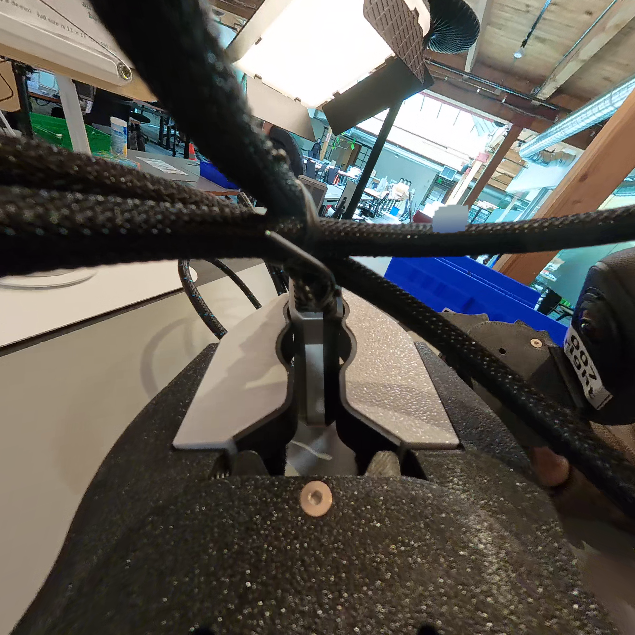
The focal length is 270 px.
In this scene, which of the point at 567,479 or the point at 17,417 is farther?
the point at 567,479

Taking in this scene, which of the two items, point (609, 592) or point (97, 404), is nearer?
point (97, 404)

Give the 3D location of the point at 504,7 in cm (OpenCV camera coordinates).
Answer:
(228.6, -379.6, 326.2)

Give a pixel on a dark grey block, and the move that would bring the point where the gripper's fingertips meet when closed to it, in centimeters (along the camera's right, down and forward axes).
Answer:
[314, 360], offset (0.0, 2.6, -4.4)

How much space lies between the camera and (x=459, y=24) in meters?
1.08

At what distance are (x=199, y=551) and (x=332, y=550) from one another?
0.02 meters

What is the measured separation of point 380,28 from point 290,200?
44.7cm

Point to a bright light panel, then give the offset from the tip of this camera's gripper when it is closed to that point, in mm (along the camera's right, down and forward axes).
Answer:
(319, 51), offset (4, -439, 306)

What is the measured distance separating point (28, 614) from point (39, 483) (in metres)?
0.13

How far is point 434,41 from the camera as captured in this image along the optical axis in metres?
1.21

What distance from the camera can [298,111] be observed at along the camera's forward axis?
1.889ft

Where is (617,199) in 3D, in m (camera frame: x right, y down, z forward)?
(4.097, -1.612, 3.633)

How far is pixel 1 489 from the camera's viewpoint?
120mm

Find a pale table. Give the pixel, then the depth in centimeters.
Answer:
(86,360), 18.2 centimeters

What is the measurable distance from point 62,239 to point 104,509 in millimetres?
50

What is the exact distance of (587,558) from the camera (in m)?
0.20

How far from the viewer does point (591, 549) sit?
0.21 m

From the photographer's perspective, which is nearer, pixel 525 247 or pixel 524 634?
pixel 524 634

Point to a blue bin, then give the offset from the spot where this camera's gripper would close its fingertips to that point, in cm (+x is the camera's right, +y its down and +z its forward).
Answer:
[464, 288], offset (22.0, -3.3, 25.4)

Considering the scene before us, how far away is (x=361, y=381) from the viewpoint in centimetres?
7.9

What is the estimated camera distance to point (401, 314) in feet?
0.25
